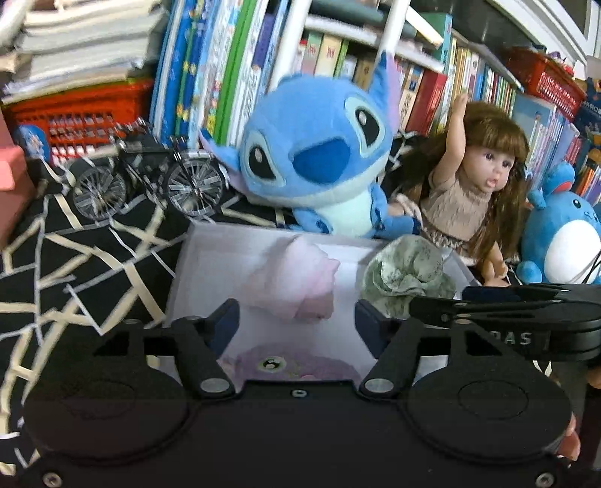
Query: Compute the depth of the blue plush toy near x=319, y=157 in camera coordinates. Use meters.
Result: Estimated at 0.219 meters.
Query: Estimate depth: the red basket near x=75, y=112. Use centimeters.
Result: The red basket near x=75, y=112 sits about 22.1 centimeters away.
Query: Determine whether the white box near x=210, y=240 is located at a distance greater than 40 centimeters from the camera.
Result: no
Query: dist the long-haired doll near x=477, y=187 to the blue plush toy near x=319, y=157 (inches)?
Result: It's about 8.7 inches.
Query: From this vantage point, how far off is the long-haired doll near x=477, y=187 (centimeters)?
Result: The camera is 29.6 centimeters from the long-haired doll near x=477, y=187.
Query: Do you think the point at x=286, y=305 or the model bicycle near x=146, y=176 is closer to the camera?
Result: The point at x=286, y=305 is in front.
